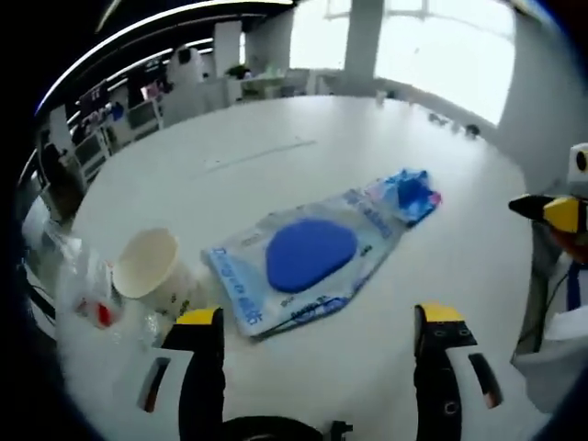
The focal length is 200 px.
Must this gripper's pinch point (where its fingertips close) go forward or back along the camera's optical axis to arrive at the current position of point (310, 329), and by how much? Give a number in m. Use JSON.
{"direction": "forward", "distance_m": 0.038}

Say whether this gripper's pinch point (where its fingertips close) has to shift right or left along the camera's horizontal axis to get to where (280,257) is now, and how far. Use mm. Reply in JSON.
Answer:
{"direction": "left", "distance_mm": 31}

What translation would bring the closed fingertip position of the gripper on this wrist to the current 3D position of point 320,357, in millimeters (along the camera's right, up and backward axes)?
(9, -65, -19)

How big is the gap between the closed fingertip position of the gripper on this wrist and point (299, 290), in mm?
59

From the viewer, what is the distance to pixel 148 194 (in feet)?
0.934

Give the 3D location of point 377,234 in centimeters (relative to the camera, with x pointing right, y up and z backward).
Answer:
(7.9, -1.0, -23.1)

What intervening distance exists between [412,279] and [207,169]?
0.398 m

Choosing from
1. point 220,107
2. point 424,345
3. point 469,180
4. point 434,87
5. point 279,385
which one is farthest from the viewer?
point 434,87

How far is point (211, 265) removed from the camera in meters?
0.171

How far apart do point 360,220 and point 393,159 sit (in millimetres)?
256

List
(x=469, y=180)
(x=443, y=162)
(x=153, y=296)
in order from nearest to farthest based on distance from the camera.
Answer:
(x=153, y=296)
(x=469, y=180)
(x=443, y=162)

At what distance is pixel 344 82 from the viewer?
7.373 feet

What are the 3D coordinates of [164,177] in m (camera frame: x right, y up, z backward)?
(-0.320, 0.105, -0.322)

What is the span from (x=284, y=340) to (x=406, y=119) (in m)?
0.968

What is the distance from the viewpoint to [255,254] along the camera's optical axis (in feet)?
0.658

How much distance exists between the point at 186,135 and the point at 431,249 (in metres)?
0.716

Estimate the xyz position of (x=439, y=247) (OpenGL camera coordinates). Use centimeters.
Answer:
(18.0, -3.0, -23.5)

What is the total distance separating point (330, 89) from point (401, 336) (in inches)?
114.91

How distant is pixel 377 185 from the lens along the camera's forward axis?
29.9cm

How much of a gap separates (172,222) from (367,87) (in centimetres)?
281.9

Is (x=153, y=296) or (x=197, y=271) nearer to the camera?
(x=153, y=296)

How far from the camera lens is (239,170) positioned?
336 mm

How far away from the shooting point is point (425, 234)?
25.1cm

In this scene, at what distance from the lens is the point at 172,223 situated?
0.779 ft

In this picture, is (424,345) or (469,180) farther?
(469,180)

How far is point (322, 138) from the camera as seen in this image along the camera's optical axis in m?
0.456

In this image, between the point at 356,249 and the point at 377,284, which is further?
the point at 356,249
